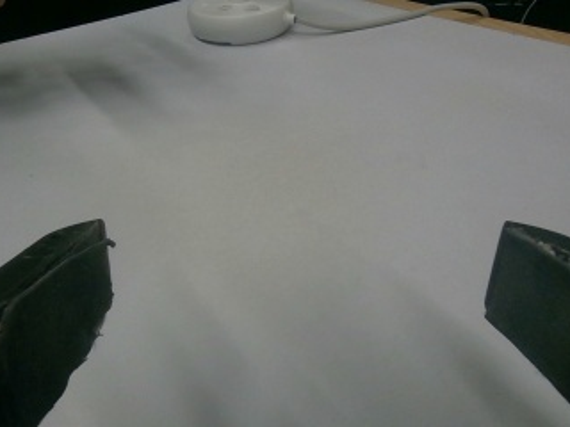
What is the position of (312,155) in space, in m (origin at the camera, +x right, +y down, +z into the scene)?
(0.018, -0.038, 0.256)

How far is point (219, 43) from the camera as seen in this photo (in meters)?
0.409

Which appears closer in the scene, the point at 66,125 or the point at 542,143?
the point at 542,143

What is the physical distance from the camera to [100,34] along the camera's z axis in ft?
1.473

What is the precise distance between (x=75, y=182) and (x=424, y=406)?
227 mm

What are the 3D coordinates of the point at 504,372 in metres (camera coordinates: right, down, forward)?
(0.082, 0.059, 0.150)

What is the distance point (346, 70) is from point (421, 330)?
10.12 inches

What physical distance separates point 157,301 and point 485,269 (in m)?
0.152

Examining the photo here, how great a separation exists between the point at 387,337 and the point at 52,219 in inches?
7.50

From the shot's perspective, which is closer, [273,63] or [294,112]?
[294,112]

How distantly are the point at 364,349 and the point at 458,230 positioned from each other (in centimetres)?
8.7

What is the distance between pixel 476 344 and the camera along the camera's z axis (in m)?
0.158

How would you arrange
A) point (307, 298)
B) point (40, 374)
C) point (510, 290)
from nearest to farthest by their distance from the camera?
point (40, 374) → point (510, 290) → point (307, 298)

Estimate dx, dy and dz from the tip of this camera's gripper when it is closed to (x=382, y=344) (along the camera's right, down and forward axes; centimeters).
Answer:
(3.8, 4.6, 4.5)

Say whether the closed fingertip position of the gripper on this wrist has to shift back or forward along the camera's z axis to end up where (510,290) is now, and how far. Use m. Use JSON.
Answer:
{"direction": "back", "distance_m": 0.027}

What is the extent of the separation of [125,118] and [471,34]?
34.6 cm

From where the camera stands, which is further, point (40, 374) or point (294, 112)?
point (294, 112)

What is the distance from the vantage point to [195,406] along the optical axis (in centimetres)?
14.0

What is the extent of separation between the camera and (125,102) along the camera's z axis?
32.0 centimetres

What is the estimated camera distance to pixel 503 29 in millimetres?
410

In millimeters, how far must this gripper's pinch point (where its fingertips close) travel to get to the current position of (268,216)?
102

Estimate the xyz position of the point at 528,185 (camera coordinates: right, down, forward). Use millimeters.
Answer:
(137, -16, 229)

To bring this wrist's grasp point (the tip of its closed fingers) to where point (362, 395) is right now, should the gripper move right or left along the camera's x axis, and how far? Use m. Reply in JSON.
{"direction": "right", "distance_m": 0.027}

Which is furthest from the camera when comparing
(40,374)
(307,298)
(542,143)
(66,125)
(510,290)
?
(66,125)

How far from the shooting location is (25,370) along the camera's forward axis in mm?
58

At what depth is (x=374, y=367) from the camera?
0.496 ft

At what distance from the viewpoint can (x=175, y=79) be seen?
350 millimetres
